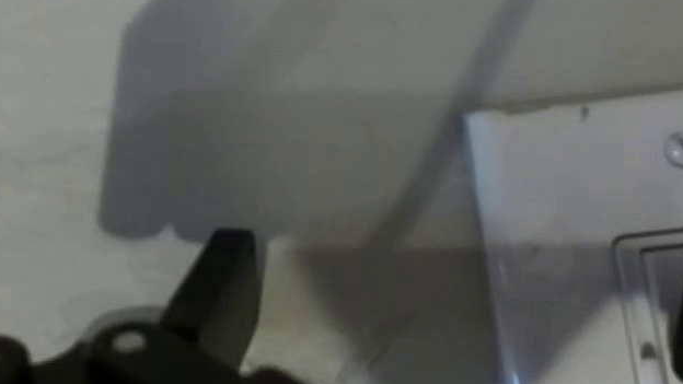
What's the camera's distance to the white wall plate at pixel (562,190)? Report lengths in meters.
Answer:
0.155 m
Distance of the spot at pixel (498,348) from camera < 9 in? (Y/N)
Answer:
Y
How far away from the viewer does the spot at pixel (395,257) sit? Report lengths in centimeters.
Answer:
15.8 cm
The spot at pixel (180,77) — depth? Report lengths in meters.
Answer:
0.164 m
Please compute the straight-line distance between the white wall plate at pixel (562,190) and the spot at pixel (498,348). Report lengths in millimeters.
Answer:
32 mm
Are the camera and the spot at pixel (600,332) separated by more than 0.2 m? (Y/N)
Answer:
N
